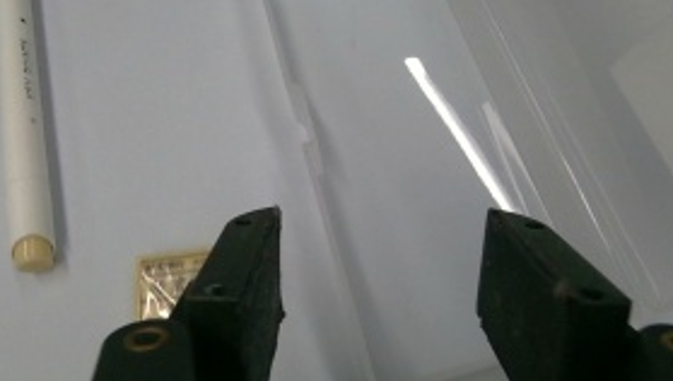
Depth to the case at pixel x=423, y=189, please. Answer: 16.9 cm
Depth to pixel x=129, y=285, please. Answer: 16.0 cm
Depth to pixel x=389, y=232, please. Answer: 16.4 cm
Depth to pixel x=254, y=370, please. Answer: 7.8 cm
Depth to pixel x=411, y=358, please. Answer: 14.7 cm
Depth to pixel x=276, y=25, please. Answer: 20.2 cm
